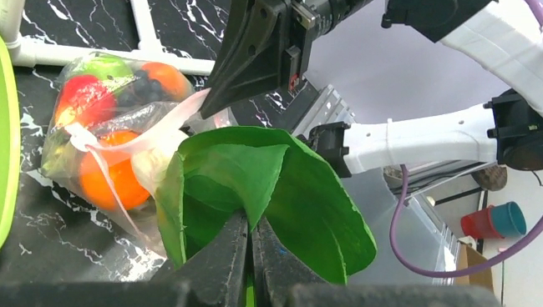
Q: Checking: how far is pixel x=494, y=275 from pixel x=298, y=118? Report lengths in meters. Number only.
A: 2.45
Q: At what distance from the camera does pixel x=494, y=275 appear? Report lengths in meters. Number only.
A: 2.48
Q: Distance of pixel x=470, y=203 from the lens? Report lengths in meters. Number only.
A: 3.04
